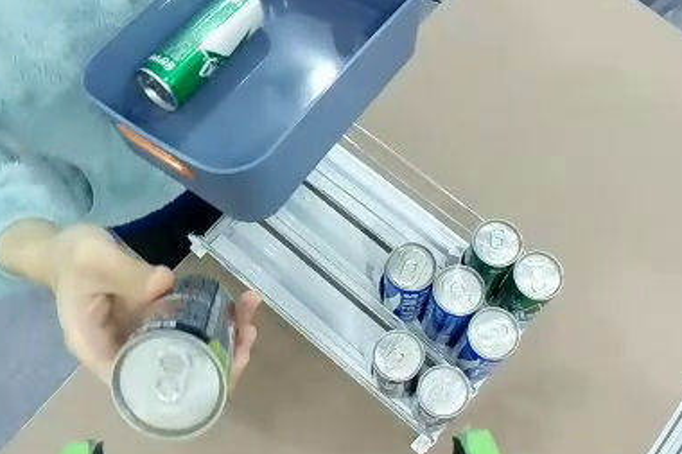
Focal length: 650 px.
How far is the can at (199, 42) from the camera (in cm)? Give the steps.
Physical size ≈ 4.9 cm
Opposite edges: (185, 28), (222, 65)
Size in the image = √((222 - 185)² + (65 - 28)²) = 52 px
Distance = focal length · physical size / size in the image = 650 · 4.9 / 52 = 61.3 cm
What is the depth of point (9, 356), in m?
1.738
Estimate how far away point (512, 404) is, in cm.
70.3
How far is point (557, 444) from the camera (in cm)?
68.0
